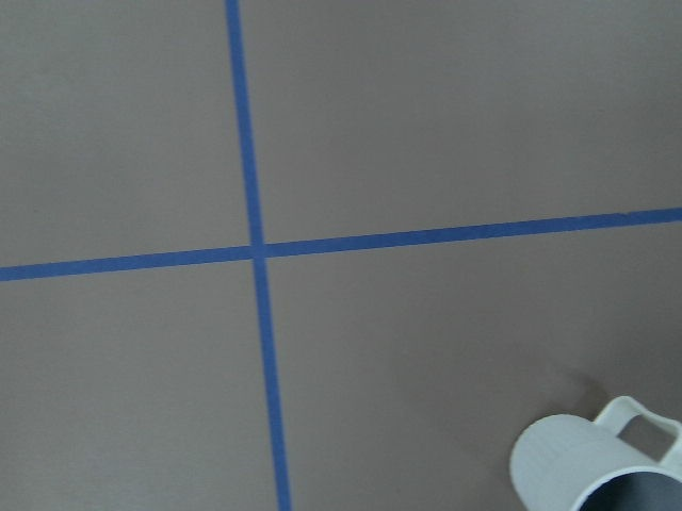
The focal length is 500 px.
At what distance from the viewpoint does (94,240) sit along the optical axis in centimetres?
35.6

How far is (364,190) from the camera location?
1.167 feet

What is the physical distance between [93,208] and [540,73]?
0.34 meters

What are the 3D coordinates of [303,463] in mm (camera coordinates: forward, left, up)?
(359, 28, -149)

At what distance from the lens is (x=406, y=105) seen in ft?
1.16

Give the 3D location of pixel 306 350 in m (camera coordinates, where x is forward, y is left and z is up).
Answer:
(0.358, 0.025, -0.067)

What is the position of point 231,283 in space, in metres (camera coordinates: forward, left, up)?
(0.357, 0.079, -0.018)

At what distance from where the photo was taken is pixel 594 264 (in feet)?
1.17

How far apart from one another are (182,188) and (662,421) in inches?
15.15

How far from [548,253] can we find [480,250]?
1.93 inches

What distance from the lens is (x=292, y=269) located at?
0.36 metres

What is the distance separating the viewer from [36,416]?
1.176 feet

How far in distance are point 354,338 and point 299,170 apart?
0.13 meters

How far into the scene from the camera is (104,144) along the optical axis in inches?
13.98

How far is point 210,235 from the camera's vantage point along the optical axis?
1.169ft

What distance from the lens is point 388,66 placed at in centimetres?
35.4

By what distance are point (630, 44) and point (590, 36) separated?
0.03m

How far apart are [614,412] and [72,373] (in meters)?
0.39
